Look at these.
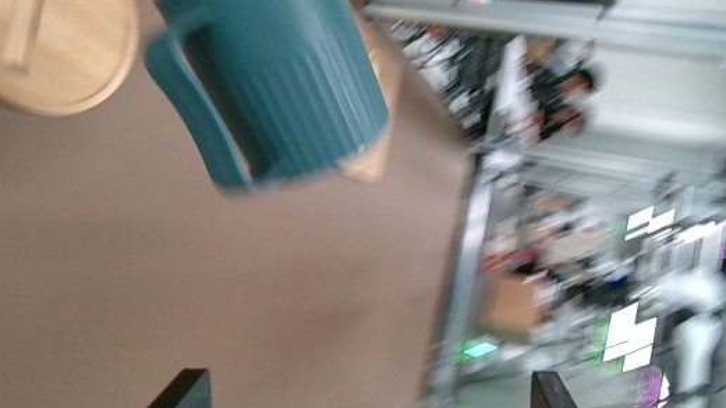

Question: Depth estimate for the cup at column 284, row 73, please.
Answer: Around 0.211 metres.

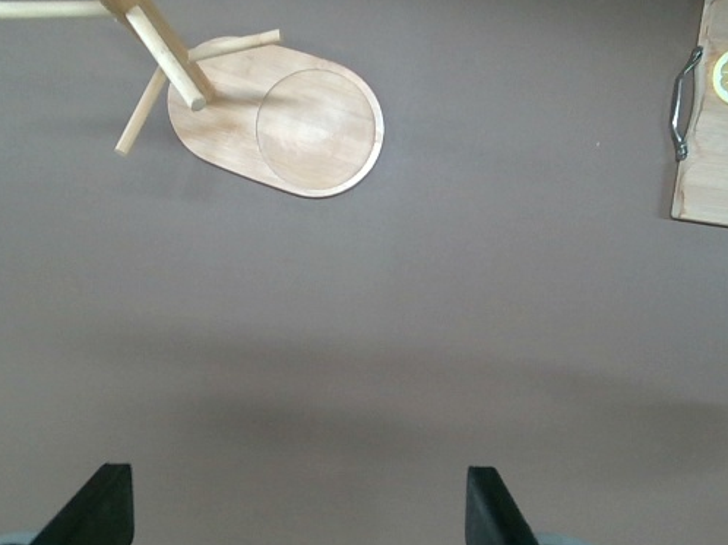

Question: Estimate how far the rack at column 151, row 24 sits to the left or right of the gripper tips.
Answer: Left: 0.096 metres.

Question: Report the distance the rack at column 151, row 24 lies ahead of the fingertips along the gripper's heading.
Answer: Around 0.171 metres.

